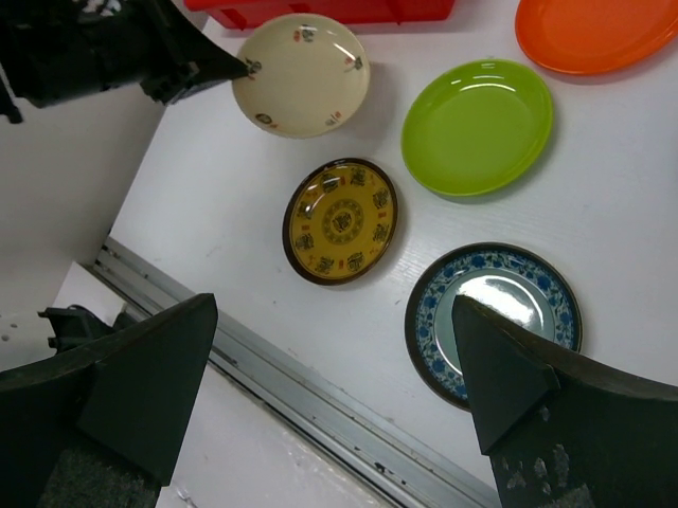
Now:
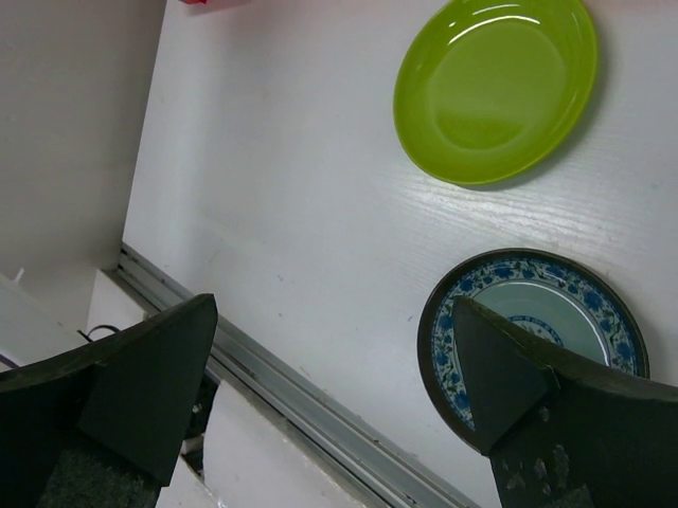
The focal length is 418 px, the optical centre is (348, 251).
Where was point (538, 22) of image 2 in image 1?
[514, 90]
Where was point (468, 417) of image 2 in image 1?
[443, 378]
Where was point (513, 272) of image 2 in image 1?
[485, 262]
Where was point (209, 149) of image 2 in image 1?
[222, 159]
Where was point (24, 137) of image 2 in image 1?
[42, 122]
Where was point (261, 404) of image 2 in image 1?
[241, 386]
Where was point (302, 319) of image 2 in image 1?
[296, 305]
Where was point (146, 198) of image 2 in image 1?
[145, 198]
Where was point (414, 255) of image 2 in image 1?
[405, 251]
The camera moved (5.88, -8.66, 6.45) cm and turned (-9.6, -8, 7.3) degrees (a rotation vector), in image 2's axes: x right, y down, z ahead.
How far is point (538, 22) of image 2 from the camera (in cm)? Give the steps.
Match in image 1: (514, 90)
Lens distortion: small
Without the rotation = (514, 90) rotated by (9.6, 8, -7.3) degrees = (575, -40)
Parallax in y = -40 - 22 = -62 px
Pixels from centre = -40 - 251 = -291 px
Depth = (focal length × move down - pixels from centre × move ahead) / parallax = (418 × (-8.66) - (-291) × 6.45) / (-62) = (-3619.88 - (-1876.95)) / (-62) = -1742.93 / (-62) = 28.1 cm
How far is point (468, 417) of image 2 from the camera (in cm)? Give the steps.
Match in image 1: (443, 378)
Lens distortion: small
Without the rotation = (443, 378) rotated by (9.6, 8, -7.3) degrees = (514, 292)
Parallax in y = 292 - 417 = -125 px
Pixels from centre = 292 - 251 = 41 px
Depth = (focal length × move down - pixels from centre × move ahead) / parallax = (418 × (-8.66) - 41 × 6.45) / (-125) = (-3619.88 - 264.45) / (-125) = -3884.33 / (-125) = 31.1 cm
